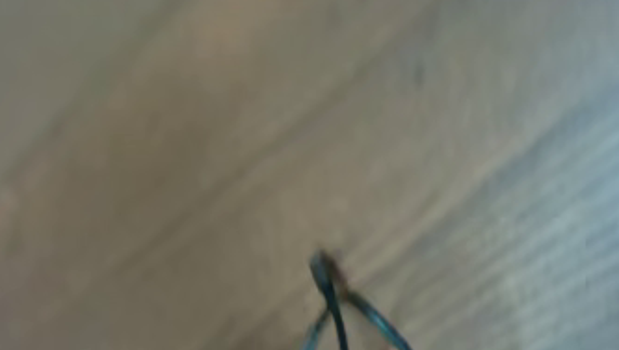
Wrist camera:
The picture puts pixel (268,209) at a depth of 41 centimetres.
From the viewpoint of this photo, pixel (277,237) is 40 centimetres away.
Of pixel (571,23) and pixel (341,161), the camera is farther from pixel (341,161).
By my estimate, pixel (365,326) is 35 centimetres from the camera.
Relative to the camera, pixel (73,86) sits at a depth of 55 centimetres.
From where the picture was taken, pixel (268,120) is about 42 centimetres away.
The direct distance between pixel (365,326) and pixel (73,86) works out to 36 centimetres.
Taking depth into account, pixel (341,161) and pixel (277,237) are 7 centimetres apart.
